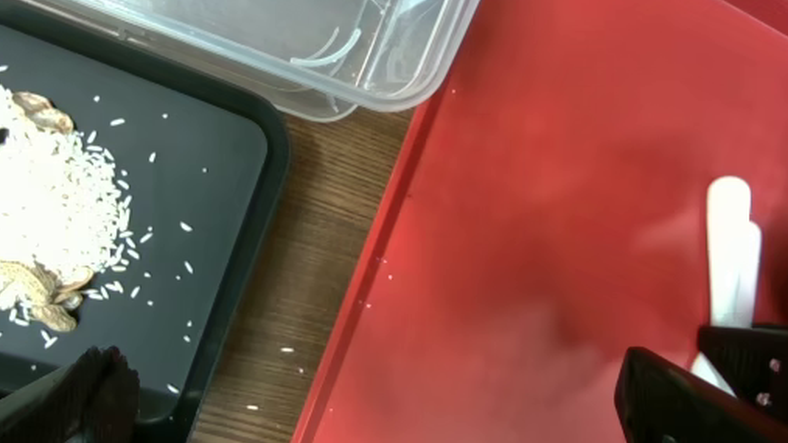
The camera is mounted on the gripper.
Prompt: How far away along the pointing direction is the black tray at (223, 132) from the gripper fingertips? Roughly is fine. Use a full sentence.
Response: The gripper's remaining advance to be level with the black tray is 17 cm.

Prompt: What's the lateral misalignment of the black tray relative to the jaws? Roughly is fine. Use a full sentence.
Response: The TCP must translate sideways to align with the black tray, by 8 cm left.

